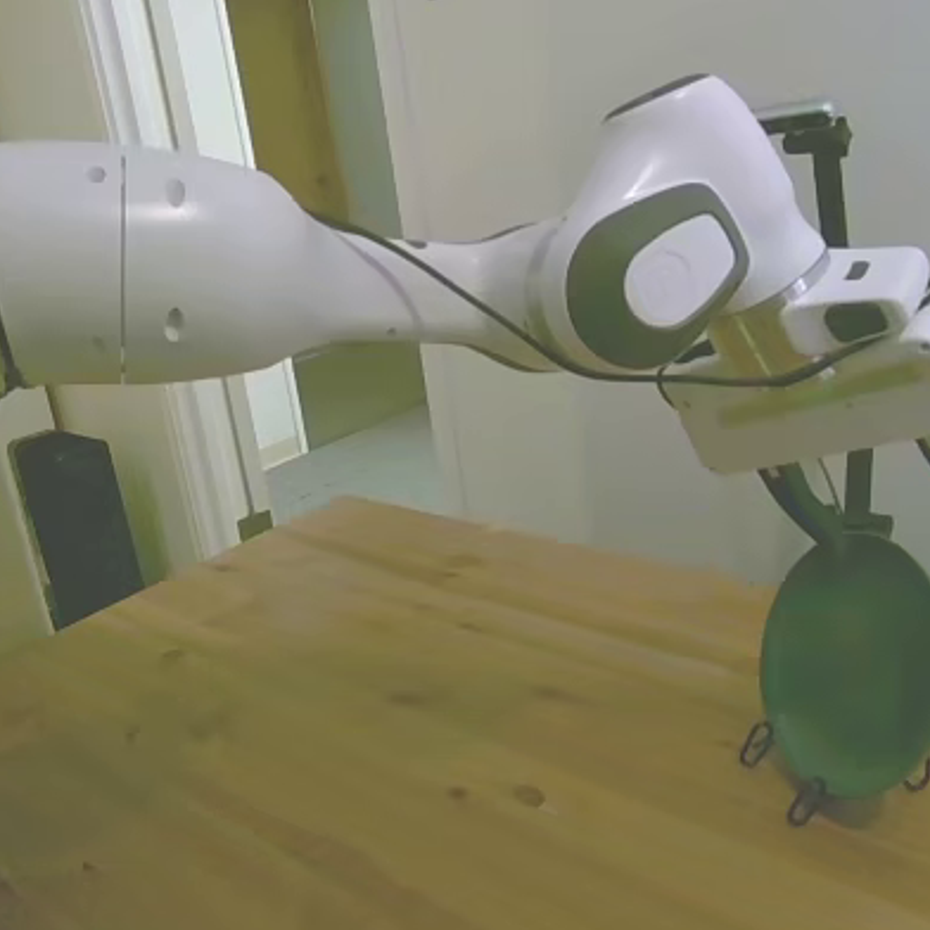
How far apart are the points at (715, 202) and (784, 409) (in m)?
0.163
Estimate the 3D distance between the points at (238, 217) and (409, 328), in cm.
17.2
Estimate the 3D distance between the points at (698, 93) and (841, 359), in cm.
17.2
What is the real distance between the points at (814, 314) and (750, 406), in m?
0.100
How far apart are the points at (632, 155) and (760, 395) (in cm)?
18.8
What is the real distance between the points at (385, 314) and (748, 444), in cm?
25.8
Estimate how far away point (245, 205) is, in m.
0.409
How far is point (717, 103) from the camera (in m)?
0.507
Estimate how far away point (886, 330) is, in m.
0.515
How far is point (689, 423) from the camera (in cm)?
63.7
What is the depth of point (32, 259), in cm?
37.3
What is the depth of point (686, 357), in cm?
62.4
